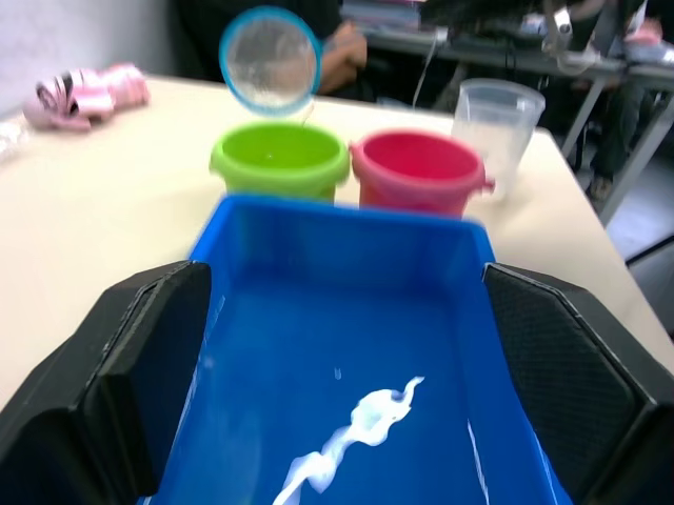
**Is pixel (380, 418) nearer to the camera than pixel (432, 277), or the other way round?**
pixel (380, 418)

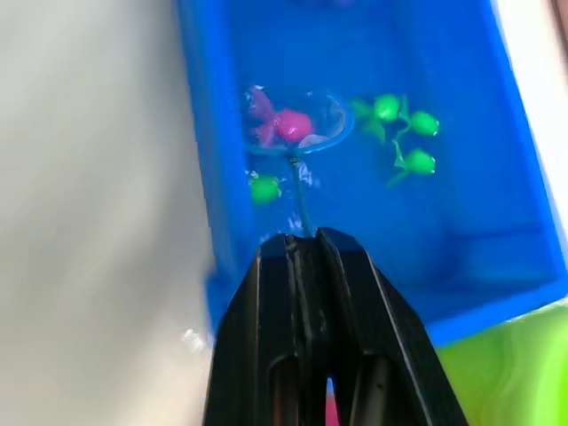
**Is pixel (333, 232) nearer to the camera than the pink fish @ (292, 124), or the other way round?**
pixel (333, 232)

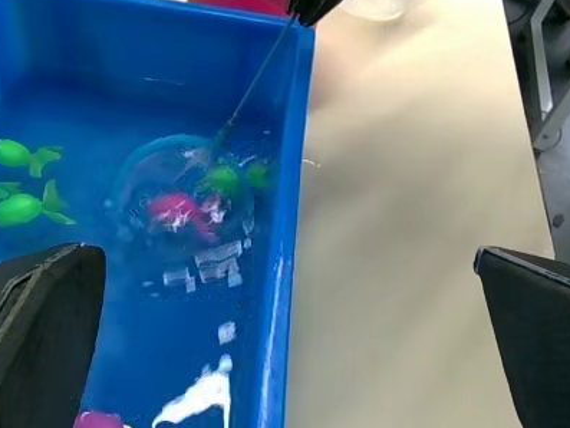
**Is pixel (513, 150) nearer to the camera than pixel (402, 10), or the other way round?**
pixel (513, 150)

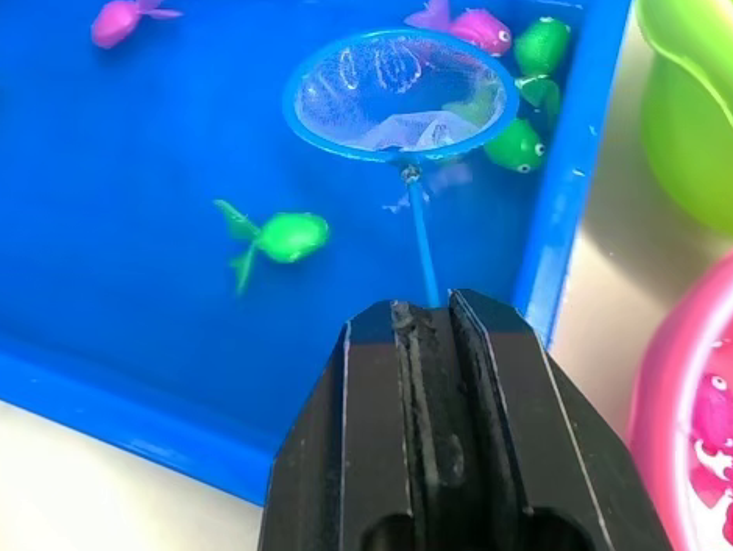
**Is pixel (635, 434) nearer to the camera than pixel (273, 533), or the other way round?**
pixel (273, 533)

